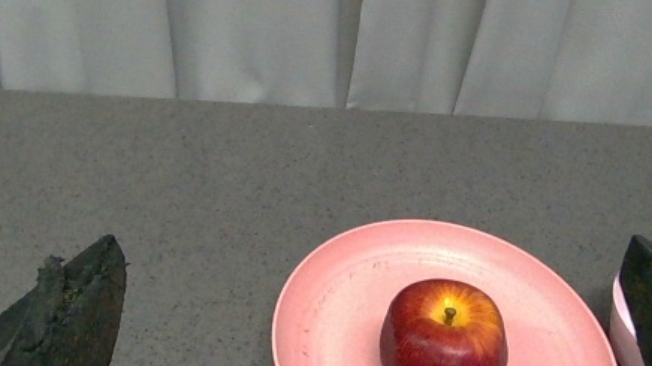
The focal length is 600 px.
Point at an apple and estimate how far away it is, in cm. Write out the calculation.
Location: (443, 353)
Endpoints: (380, 347), (506, 347)
Apparent size = 506 − 380 = 126 px
Real size ≈ 7.3 cm
Depth = focal length × real size / apparent size = 600 × 7.3 / 126 = 34.8 cm
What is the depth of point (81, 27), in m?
0.665
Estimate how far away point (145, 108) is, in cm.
69.1
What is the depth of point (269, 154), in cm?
62.3
